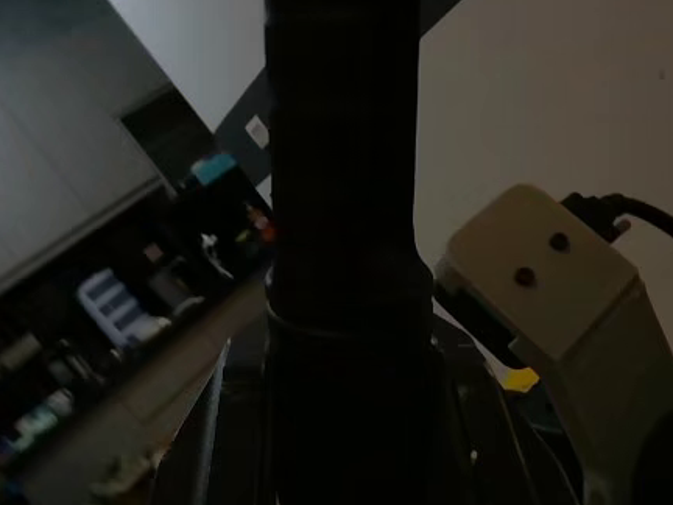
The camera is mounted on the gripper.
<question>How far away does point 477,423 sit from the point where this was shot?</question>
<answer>Point 477,423 has a depth from the camera of 74 millimeters.</answer>
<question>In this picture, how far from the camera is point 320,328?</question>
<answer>The camera is separated from point 320,328 by 81 millimeters.</answer>
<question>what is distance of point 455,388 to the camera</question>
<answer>Point 455,388 lies at roughly 77 millimeters from the camera.</answer>
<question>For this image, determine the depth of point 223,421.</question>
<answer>The distance from the camera to point 223,421 comes out to 76 millimeters.</answer>
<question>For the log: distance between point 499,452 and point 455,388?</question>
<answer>The segment joining point 499,452 and point 455,388 has a length of 9 millimeters.</answer>
